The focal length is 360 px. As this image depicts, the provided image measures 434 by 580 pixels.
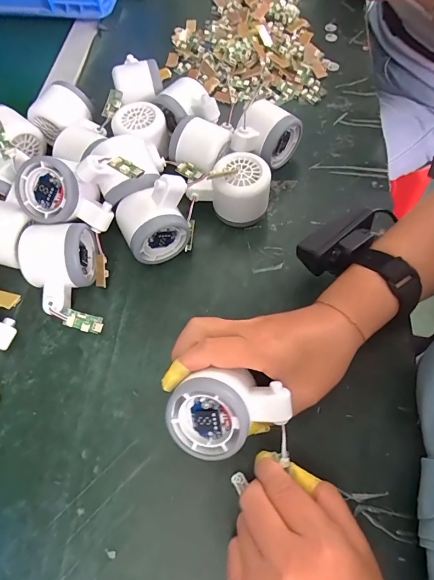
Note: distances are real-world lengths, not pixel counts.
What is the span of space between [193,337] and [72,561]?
0.181 meters

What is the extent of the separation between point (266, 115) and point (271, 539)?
0.376 m

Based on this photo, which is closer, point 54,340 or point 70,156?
point 54,340

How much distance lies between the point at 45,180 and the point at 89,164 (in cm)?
5.0

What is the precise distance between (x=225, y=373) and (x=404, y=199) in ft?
2.462

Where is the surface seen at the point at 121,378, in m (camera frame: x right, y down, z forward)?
(-0.084, 0.078, 0.316)

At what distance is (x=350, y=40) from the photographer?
0.518 metres

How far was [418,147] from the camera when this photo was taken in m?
0.687

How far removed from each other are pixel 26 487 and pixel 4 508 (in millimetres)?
20

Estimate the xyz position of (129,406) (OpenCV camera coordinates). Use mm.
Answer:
(-74, 98, 305)

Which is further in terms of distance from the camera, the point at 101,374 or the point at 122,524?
the point at 101,374

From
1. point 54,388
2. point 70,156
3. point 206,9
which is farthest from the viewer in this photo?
point 206,9

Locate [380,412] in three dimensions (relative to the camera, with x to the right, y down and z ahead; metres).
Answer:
(0.136, 0.101, 0.298)

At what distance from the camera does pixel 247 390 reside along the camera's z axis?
25.4cm

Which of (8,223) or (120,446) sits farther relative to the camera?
(8,223)

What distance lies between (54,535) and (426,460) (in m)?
0.277

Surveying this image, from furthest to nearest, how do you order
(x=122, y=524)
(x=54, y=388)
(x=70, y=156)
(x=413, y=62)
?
1. (x=413, y=62)
2. (x=70, y=156)
3. (x=54, y=388)
4. (x=122, y=524)

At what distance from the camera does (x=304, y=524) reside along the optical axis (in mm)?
203

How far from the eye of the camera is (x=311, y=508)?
0.211m

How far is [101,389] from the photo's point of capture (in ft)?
1.022

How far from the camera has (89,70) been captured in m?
0.503

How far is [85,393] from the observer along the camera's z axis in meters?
0.311

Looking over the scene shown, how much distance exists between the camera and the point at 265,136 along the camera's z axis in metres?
0.383
